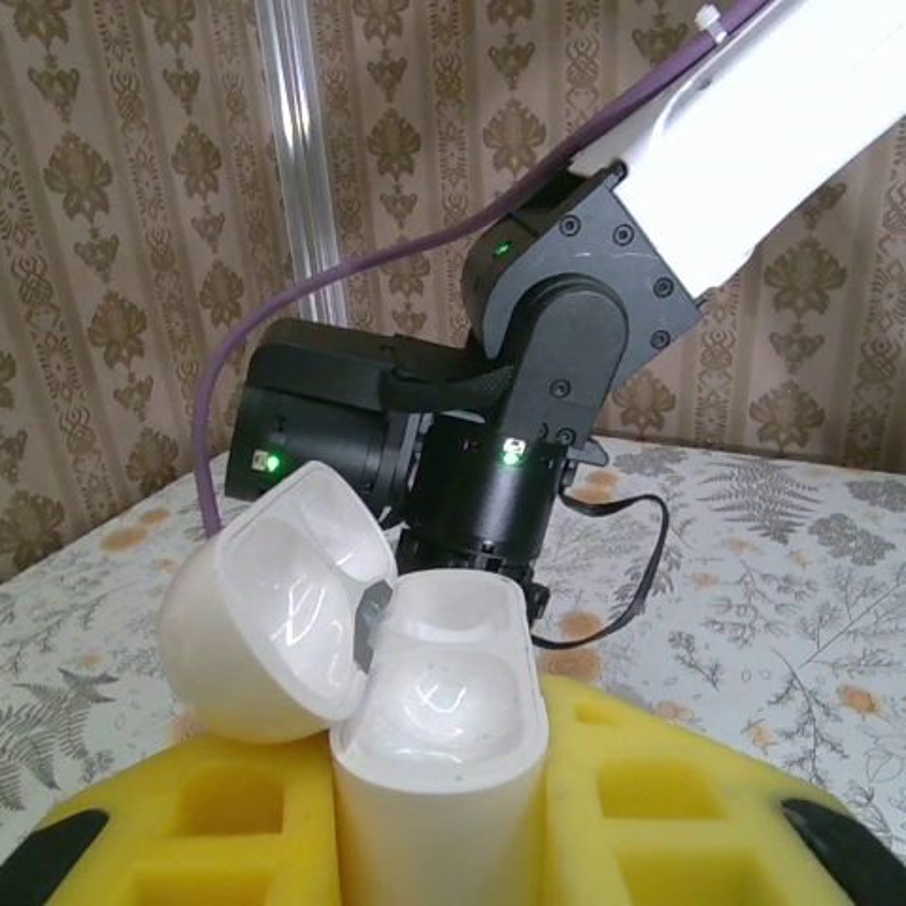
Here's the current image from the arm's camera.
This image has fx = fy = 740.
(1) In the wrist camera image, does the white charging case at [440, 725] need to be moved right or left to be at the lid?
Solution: Left
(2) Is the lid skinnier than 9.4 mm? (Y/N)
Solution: N
